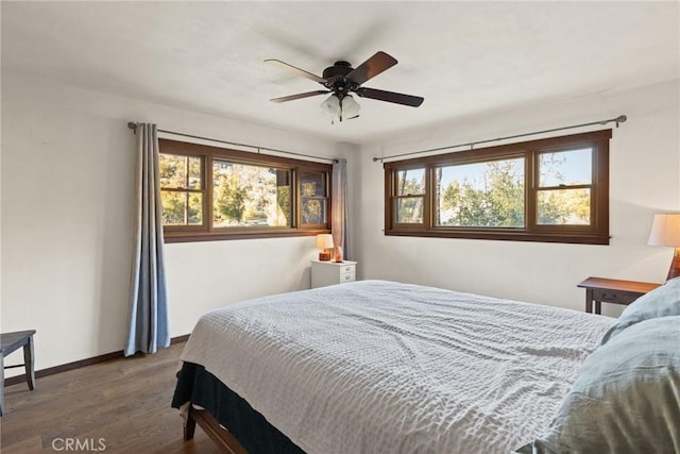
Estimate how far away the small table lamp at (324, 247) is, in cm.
454.3
